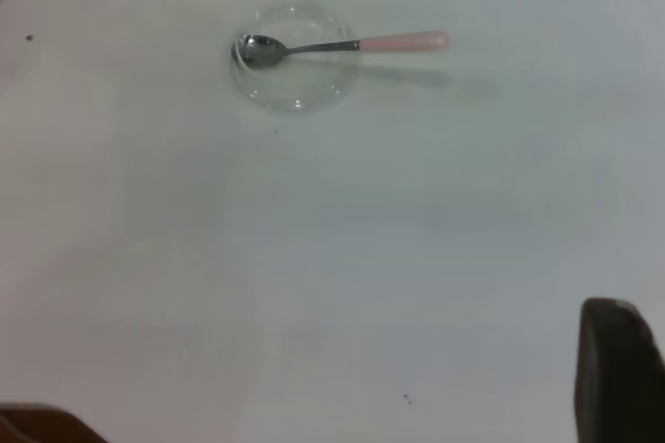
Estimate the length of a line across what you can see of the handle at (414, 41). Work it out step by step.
Actual size: about 6.1 cm
Endpoints: (358, 43), (448, 40)
Size in pixels = sqrt((448 - 358)^2 + (43 - 40)^2) = 90 px
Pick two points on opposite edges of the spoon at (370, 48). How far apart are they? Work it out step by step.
Actual size: about 14.3 cm
Endpoints: (233, 52), (446, 47)
Size in pixels = sqrt((446 - 233)^2 + (52 - 47)^2) = 213 px
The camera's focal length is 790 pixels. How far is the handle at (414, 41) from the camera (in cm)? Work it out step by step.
Depth = focal length * actual size / size in pixels = 790 * 6.1 / 90 = 53.5 cm
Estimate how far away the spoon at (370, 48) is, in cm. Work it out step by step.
Depth = focal length * actual size / size in pixels = 790 * 14.3 / 213 = 53.0 cm
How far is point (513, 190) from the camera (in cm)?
49.6
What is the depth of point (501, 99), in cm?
52.7
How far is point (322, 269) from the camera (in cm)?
46.7
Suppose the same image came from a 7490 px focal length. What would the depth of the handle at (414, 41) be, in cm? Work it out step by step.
Depth = focal length * actual size / size in pixels = 7490 * 6.1 / 90 = 507.7 cm
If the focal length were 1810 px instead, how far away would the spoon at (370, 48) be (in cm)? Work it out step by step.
Depth = focal length * actual size / size in pixels = 1810 * 14.3 / 213 = 121.5 cm
